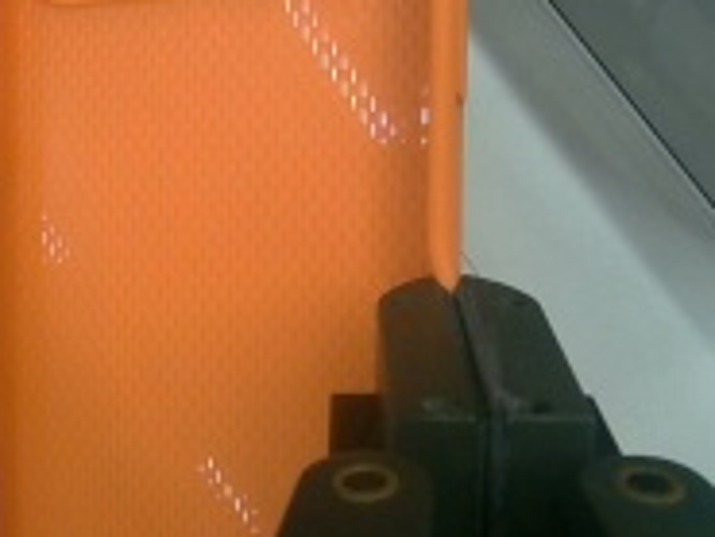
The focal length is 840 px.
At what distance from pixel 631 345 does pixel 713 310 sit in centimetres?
2.5

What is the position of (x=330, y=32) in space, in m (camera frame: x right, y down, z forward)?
(-0.004, -0.033, 0.121)

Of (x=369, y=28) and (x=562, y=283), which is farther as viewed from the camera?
(x=562, y=283)

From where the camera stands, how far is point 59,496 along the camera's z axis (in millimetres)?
131

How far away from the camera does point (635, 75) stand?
9.27 inches

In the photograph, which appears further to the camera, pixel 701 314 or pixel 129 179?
pixel 701 314

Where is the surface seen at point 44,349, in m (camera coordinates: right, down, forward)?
(-0.047, 0.012, 0.127)

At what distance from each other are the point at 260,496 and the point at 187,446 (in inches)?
0.51

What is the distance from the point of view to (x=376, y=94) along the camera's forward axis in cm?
11.8

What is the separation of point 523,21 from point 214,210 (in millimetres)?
162

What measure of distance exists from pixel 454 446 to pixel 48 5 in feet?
0.307

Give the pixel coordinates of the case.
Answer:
[195,233]

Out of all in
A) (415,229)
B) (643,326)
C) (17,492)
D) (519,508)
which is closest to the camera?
(519,508)

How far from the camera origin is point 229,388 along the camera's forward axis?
0.394 ft

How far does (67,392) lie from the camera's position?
0.126 metres

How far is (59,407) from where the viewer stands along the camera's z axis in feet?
0.417

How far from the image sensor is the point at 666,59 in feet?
0.721

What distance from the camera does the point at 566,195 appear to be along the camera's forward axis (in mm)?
232
